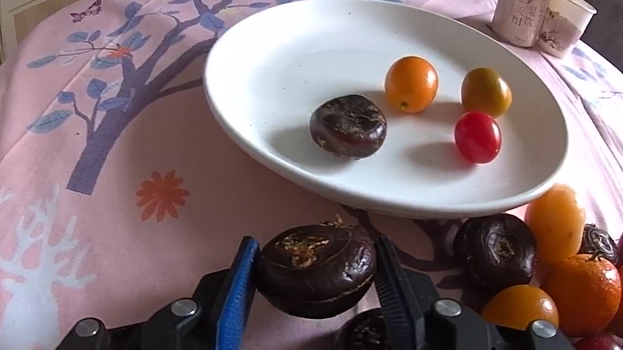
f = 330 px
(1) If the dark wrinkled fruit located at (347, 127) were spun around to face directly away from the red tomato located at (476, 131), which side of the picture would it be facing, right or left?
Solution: left
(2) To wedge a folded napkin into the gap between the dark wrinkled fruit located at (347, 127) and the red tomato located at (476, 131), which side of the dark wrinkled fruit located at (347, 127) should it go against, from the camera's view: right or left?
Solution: right
